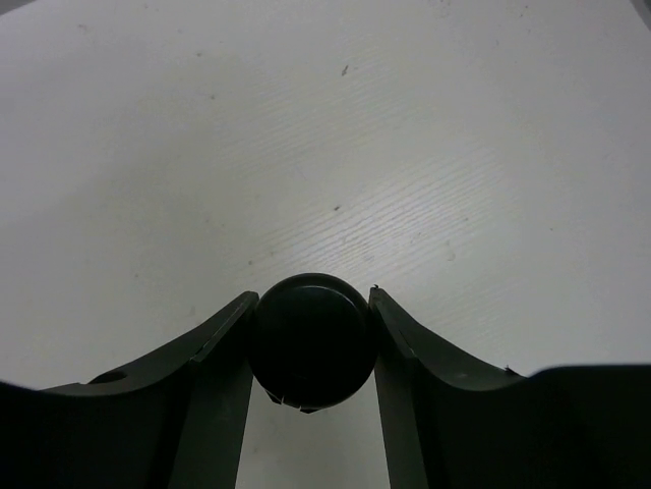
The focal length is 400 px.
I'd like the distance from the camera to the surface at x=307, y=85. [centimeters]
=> Around 25.4 centimeters
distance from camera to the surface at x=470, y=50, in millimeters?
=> Around 254 millimeters
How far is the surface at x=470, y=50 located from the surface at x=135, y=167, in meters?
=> Around 0.225 meters
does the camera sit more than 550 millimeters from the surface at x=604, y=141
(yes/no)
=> No
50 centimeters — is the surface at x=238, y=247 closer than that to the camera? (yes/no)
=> Yes
